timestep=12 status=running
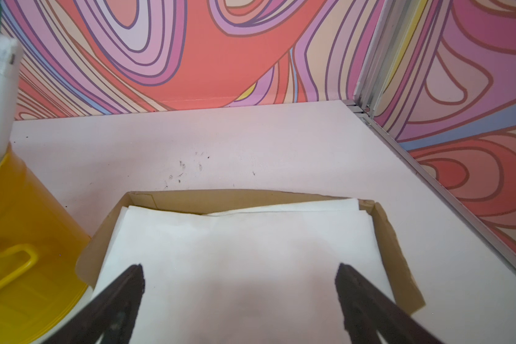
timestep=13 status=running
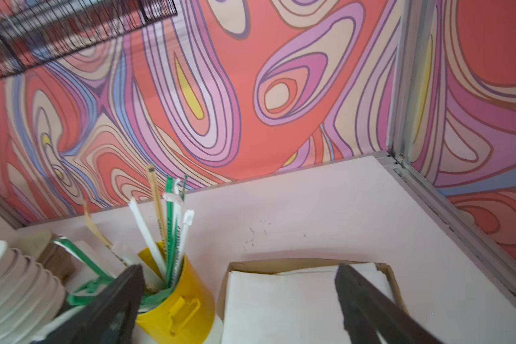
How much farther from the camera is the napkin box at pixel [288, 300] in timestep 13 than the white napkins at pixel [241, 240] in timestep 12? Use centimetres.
10.6 centimeters
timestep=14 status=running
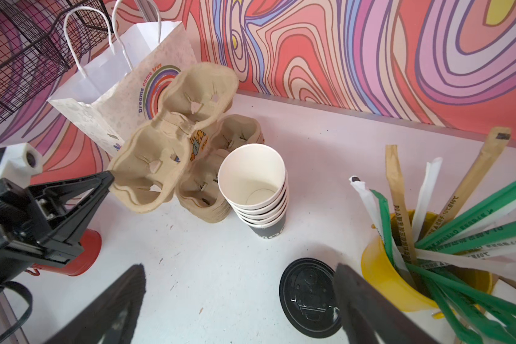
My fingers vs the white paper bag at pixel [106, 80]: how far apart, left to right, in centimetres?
left: 24.7 centimeters
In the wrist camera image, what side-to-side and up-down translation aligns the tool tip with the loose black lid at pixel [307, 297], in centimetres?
right: 10.2 centimeters, then down: 22.1 centimeters
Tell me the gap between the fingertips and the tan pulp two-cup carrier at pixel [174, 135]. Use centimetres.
roughly 20.0 centimeters
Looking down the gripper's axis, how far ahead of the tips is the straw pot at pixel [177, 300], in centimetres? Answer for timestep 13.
roughly 8.5 centimeters
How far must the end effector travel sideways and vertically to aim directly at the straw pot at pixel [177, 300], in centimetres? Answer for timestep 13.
left: 7.3 centimeters, then down: 16.0 centimeters
